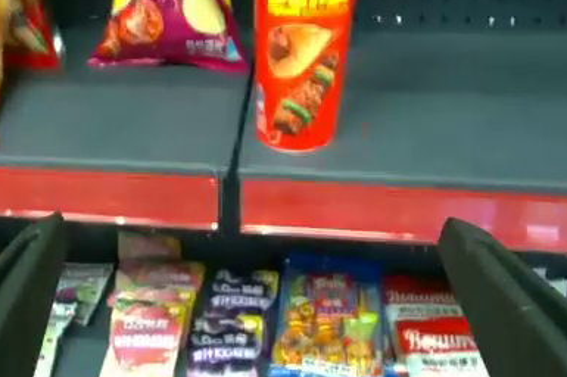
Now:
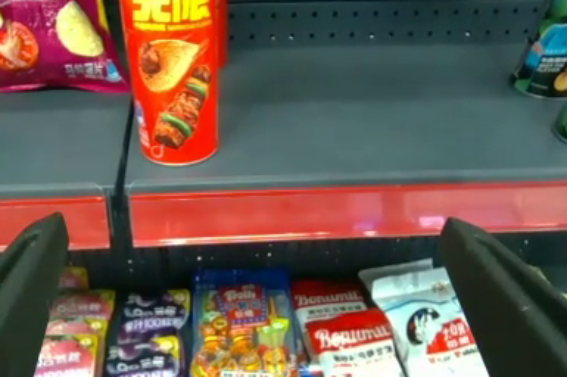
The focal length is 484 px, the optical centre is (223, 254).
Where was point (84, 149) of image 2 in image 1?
[200, 129]
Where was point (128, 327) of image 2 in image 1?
[215, 302]
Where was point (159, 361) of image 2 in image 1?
[242, 339]
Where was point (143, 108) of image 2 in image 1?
[265, 92]
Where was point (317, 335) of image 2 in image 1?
[406, 334]
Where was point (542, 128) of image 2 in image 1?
out of view
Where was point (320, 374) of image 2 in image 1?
[405, 376]
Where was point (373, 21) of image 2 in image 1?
[518, 4]
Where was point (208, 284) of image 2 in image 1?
[297, 268]
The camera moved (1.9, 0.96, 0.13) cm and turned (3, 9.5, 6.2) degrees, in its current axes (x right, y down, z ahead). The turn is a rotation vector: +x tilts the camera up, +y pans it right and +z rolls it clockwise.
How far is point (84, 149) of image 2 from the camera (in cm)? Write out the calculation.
Match in image 1: (200, 129)
Lens distortion: small
Corrected for the turn = (200, 129) rotated by (-3, -9.5, -6.2) degrees = (107, 161)
Shift in x = 107 - 84 = 23 px
Pixels from centre = 107 - 223 = -116 px
Depth = (focal length × move right - pixels from centre × move ahead) / shift = (484 × 1.9 - (-116) × 0.13) / 23 = (919.6 - (-15.08)) / 23 = 934.68 / 23 = 40.6 cm
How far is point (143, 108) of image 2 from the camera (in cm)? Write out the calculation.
Match in image 1: (265, 92)
Lens distortion: small
Corrected for the turn = (265, 92) rotated by (-3, -9.5, -6.2) degrees = (169, 120)
Shift in x = 169 - 143 = 26 px
Pixels from centre = 169 - 223 = -54 px
Depth = (focal length × move right - pixels from centre × move ahead) / shift = (484 × 1.9 - (-54) × 0.13) / 26 = (919.6 - (-7.02)) / 26 = 926.62 / 26 = 35.6 cm
